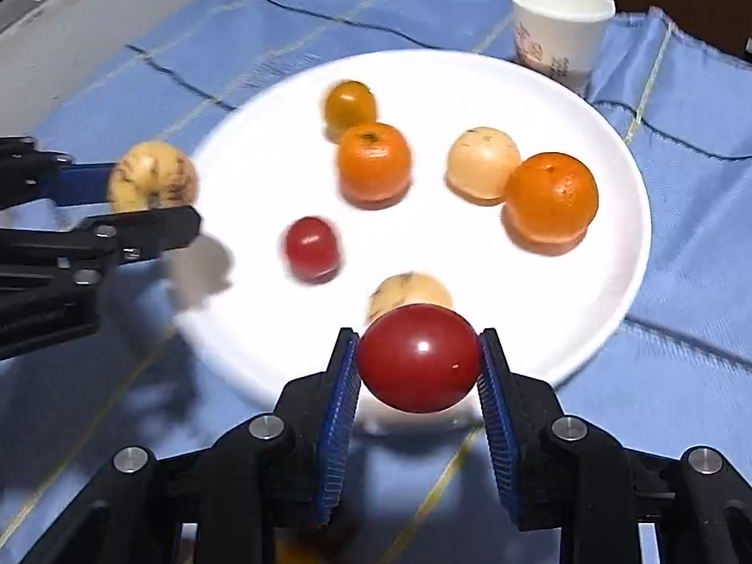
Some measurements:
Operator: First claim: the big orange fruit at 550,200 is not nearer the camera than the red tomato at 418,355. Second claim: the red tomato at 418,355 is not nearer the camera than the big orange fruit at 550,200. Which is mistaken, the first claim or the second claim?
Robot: the second claim
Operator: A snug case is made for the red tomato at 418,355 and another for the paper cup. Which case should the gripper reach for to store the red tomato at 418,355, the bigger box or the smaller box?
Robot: the smaller box
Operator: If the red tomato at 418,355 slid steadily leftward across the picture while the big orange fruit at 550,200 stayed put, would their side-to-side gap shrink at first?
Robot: no
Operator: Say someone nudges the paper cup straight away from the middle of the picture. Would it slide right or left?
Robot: right
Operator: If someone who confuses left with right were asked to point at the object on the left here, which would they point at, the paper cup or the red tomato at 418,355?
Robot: the paper cup
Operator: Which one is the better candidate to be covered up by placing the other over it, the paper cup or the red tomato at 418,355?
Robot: the red tomato
